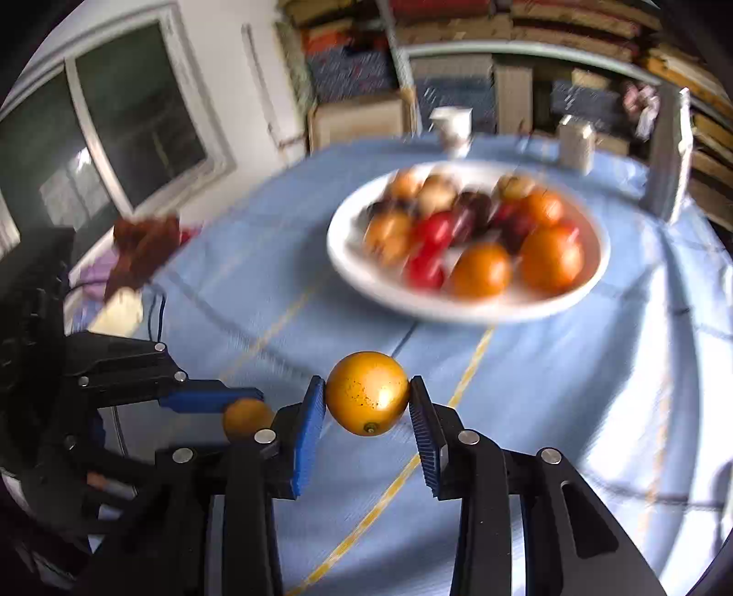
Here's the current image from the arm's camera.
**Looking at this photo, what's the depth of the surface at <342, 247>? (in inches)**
9.1 in

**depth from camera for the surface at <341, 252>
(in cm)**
22.0 cm

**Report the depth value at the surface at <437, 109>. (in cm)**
107.5 cm

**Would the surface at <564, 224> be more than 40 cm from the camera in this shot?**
nope

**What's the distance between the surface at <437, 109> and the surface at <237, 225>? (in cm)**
119.6 cm

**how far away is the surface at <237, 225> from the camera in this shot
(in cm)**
42.2 cm

